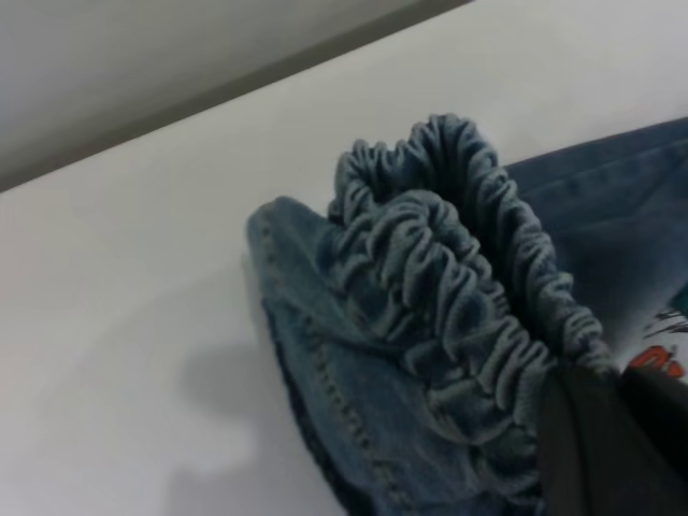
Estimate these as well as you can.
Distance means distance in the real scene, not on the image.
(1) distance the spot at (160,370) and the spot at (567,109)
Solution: 334 mm
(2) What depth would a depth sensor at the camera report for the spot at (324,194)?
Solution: 444 mm
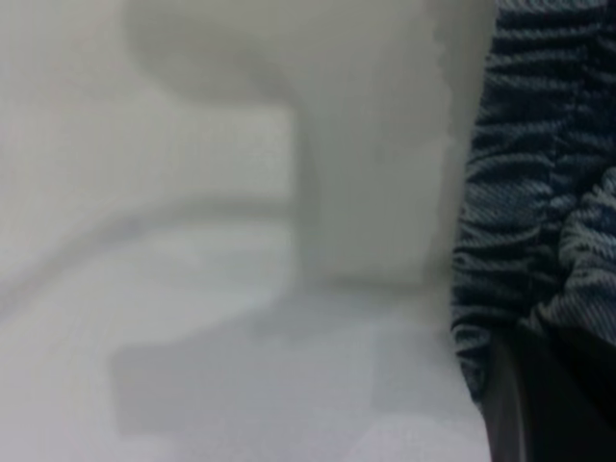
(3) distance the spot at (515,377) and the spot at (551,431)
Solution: 15 mm
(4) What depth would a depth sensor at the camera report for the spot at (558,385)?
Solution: 101 mm
